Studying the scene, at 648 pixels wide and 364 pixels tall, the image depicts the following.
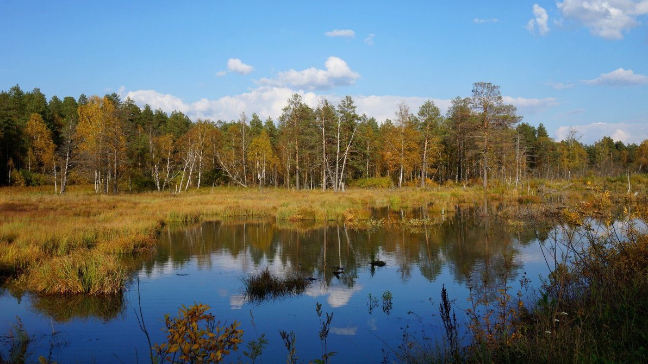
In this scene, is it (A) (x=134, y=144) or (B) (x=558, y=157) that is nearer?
(A) (x=134, y=144)

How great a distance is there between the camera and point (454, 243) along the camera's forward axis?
16.3 meters

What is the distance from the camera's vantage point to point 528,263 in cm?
1264

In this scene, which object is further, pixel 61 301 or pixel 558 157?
pixel 558 157

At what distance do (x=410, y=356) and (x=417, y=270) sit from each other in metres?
6.95

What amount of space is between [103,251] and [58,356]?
6.80 m

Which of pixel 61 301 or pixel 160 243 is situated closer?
pixel 61 301

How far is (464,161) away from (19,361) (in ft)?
207

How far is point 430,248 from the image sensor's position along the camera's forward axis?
15.4m

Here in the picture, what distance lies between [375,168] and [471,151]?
27.1 metres

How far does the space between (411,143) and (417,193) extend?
13.8 m

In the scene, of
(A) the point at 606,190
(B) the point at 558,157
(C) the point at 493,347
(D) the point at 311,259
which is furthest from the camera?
(B) the point at 558,157

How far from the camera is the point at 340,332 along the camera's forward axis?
7.52 meters

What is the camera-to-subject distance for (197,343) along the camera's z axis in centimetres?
338

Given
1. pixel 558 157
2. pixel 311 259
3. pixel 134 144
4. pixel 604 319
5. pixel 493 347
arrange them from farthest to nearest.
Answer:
pixel 558 157 → pixel 134 144 → pixel 311 259 → pixel 604 319 → pixel 493 347

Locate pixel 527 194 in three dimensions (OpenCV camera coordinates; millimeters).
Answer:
(16951, 1022, 33439)

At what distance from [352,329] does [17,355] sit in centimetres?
530

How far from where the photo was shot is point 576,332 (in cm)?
437

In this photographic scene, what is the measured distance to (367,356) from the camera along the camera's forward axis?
6.55 m

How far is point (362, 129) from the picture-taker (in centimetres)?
5940

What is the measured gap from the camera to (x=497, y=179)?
4950 centimetres

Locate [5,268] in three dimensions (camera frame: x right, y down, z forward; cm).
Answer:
(-884, 241, 1113)

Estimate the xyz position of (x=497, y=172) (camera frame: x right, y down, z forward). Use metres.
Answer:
(23.96, -1.32, 55.44)
